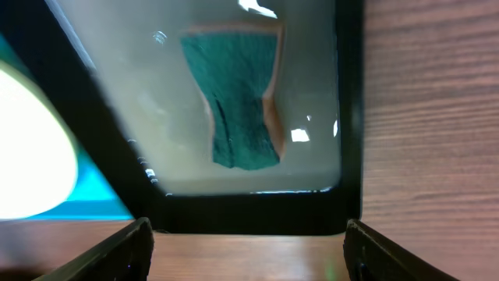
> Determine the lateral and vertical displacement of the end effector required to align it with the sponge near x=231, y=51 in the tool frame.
left: 0.9 centimeters and up: 5.8 centimeters
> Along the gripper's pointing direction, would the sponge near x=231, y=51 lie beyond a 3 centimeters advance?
yes
